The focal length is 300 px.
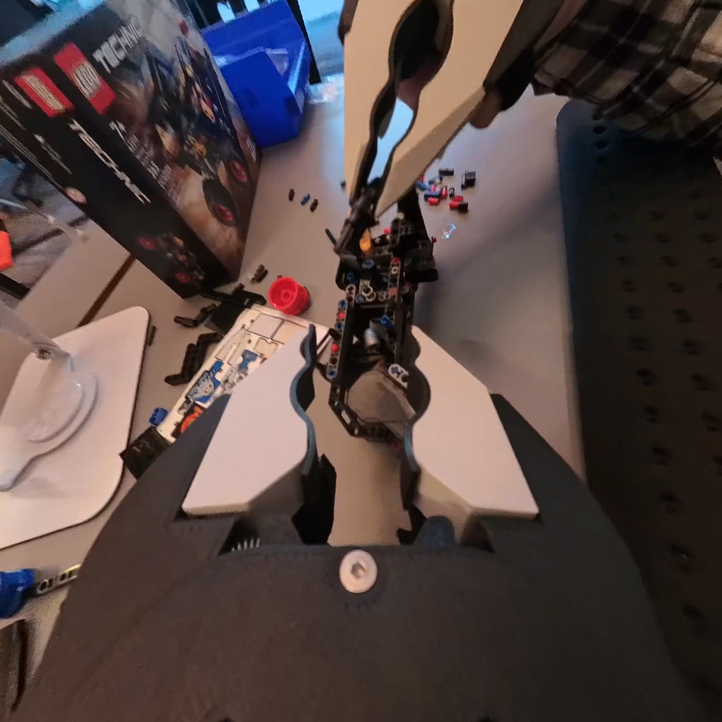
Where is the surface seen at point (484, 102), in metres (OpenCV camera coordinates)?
(0.057, -0.119, 0.139)

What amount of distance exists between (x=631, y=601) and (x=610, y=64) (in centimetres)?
30.6

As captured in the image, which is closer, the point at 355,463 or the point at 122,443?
the point at 355,463

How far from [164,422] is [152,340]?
0.106m

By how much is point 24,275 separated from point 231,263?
2861mm

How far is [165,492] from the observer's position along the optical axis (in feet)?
0.213

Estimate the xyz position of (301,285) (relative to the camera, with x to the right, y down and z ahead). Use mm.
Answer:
(-55, -69, 277)

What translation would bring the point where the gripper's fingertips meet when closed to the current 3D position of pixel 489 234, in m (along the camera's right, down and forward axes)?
(0.115, -0.097, 0.118)

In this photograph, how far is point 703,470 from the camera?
143 millimetres

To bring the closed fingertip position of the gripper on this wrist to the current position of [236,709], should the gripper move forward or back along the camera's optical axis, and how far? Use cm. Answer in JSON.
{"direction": "back", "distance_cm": 11.5}

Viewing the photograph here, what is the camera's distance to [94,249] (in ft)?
1.480

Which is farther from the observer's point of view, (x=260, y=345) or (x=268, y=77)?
(x=268, y=77)

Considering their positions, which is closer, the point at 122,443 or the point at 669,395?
the point at 669,395

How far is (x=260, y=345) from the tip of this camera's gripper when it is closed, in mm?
156

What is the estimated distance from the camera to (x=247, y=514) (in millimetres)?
62

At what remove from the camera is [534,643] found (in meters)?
0.042

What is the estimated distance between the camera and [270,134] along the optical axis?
1.466ft

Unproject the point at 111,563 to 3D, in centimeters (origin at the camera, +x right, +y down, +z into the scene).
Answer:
(-4.4, 3.6, 5.4)

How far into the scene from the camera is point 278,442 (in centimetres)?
7.7

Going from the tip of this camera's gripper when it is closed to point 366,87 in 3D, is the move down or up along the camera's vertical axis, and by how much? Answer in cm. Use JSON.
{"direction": "up", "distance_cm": 10.2}

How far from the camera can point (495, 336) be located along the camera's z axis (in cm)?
22.3

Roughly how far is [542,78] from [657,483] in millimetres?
276

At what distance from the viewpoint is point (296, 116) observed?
1.409 ft

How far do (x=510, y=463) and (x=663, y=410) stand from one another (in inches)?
5.91

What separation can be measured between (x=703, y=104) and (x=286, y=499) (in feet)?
1.158

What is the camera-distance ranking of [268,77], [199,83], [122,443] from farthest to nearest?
1. [268,77]
2. [199,83]
3. [122,443]

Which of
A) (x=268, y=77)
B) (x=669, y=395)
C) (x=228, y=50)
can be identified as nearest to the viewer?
(x=669, y=395)
